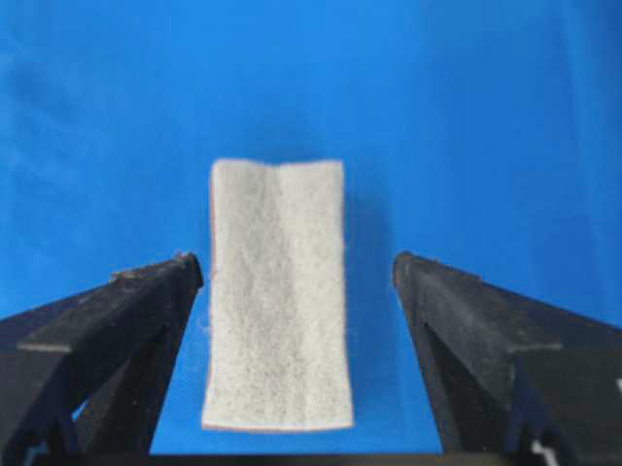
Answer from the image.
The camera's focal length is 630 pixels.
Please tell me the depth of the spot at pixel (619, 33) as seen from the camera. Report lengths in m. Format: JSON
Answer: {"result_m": 0.323}
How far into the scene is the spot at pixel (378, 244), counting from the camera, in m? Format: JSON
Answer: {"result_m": 0.286}
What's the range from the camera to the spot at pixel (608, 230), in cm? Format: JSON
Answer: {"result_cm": 29.2}
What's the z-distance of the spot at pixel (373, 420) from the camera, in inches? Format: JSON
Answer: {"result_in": 10.4}
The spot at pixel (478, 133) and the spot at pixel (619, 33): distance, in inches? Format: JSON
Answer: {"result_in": 3.8}
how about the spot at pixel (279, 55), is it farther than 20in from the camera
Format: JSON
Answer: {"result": false}
